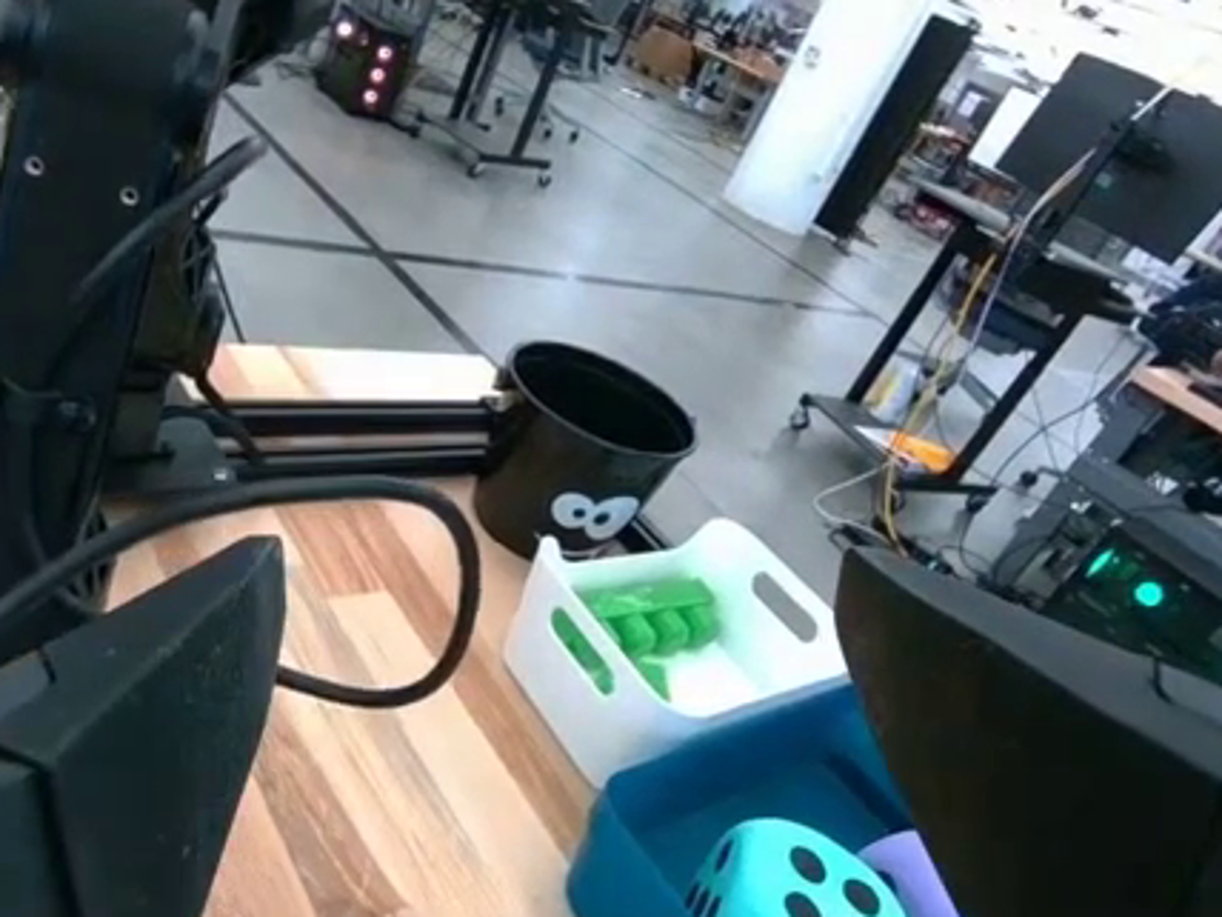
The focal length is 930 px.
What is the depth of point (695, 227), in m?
5.881
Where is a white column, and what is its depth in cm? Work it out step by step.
Pixel: (835, 112)
Opposite edges: (810, 31), (891, 74)
Apparent size = √((891 − 810)² + (74 − 31)²) = 92 px
Real size ≈ 52.4 cm
Depth = focal length × real size / apparent size = 930 × 52.4 / 92 = 529.7 cm
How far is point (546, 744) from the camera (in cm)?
52.1
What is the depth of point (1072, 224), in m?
2.921
